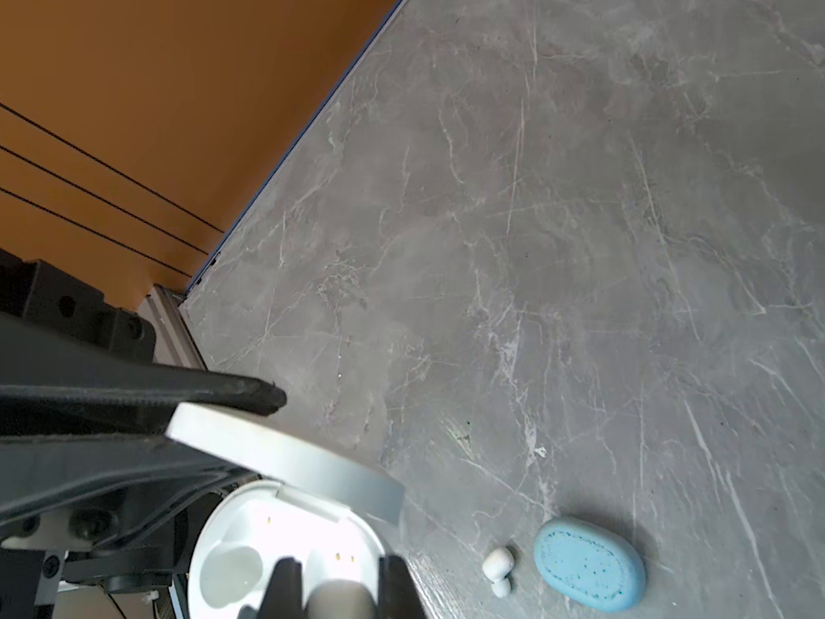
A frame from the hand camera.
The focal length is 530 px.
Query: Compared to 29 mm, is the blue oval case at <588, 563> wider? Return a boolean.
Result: True
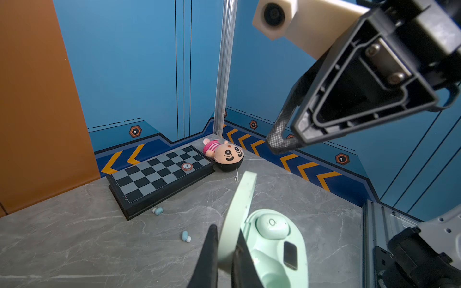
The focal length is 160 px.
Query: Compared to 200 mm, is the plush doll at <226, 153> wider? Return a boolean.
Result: False
